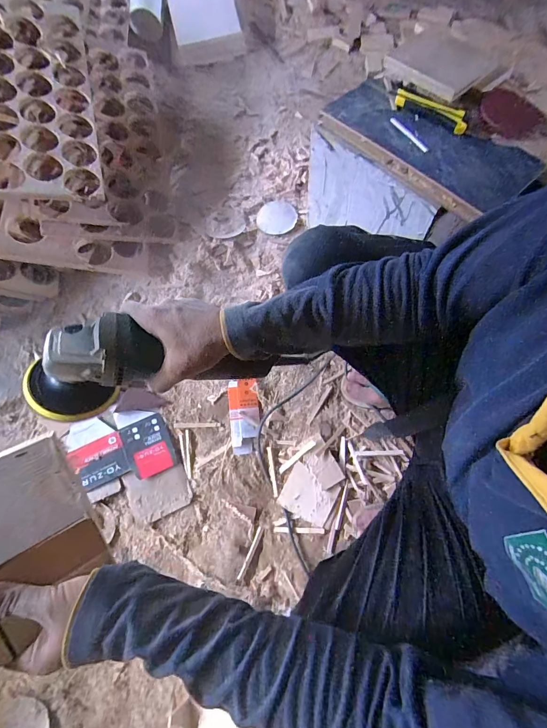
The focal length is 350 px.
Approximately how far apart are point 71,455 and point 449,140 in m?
0.865

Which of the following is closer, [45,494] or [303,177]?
[45,494]

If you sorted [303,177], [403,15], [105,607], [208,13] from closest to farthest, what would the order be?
[105,607] → [303,177] → [403,15] → [208,13]

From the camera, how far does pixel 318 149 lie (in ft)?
2.113

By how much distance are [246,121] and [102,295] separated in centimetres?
61.2

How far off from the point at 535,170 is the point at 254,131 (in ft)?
2.256

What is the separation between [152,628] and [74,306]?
27.79 inches

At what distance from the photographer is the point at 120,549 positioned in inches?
26.09

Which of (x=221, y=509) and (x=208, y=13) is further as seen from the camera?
(x=208, y=13)

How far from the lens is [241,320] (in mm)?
353

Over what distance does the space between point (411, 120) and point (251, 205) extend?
1.308 ft

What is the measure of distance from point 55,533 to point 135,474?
1.217 feet

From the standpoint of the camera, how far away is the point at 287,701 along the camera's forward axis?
271mm

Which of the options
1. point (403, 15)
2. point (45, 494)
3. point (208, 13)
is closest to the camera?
point (45, 494)

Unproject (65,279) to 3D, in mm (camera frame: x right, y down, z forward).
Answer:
(-460, -187, 790)

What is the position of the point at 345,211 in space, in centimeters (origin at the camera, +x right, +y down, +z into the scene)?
(14.4, -30.5, 69.9)

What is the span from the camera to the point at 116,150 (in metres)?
0.805

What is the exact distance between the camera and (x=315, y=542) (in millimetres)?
643

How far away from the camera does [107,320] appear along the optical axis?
364mm

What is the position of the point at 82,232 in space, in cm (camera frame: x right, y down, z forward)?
(-39.5, -27.4, 73.9)

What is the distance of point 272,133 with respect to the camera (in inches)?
36.86

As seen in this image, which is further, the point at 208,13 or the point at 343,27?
the point at 208,13

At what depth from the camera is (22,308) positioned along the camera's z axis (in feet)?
2.517
